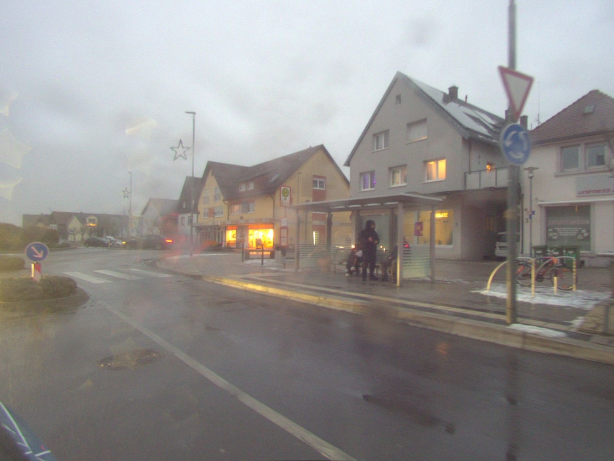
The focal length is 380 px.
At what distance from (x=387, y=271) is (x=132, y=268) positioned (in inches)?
456

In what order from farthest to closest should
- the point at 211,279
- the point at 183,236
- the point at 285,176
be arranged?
the point at 183,236, the point at 285,176, the point at 211,279

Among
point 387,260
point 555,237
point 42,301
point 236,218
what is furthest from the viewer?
point 236,218

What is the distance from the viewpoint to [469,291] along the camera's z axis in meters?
8.80

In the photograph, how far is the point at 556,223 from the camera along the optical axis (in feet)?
64.0

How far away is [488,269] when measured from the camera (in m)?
24.5

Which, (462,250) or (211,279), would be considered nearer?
(211,279)

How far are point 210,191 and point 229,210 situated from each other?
296 inches

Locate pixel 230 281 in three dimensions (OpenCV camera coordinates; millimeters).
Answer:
(-2177, 1398, 11004)

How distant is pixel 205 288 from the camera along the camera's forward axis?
10.6m

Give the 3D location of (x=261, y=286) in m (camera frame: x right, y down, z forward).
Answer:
(-1.14, 1.38, 9.72)

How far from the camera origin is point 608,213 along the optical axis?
1767 centimetres

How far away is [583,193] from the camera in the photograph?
18.4m

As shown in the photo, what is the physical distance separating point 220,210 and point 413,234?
45285 millimetres

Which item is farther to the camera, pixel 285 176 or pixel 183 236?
pixel 183 236

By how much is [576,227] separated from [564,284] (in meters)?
11.6

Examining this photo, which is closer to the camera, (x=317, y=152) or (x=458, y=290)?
(x=458, y=290)

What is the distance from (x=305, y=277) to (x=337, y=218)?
116 ft

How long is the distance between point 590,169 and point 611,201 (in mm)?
1752

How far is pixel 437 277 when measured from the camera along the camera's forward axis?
1062 cm

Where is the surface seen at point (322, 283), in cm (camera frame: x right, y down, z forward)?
(39, 135, 1002)

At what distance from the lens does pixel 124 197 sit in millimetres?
42385

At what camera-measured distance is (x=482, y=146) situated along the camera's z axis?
78.5 feet
